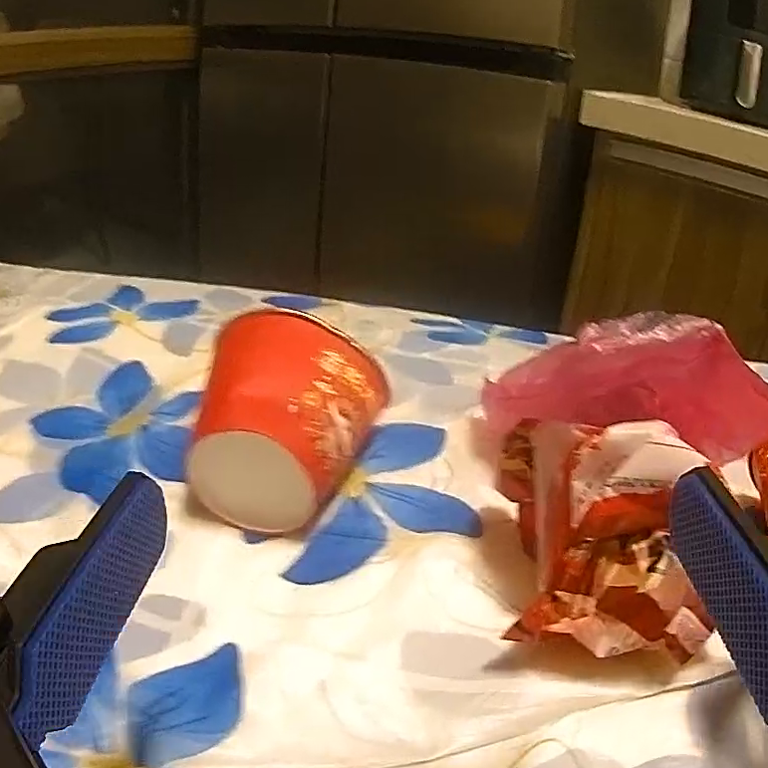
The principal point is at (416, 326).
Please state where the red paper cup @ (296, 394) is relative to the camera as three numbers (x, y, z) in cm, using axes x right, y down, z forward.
(-4.5, 3.1, 22.7)
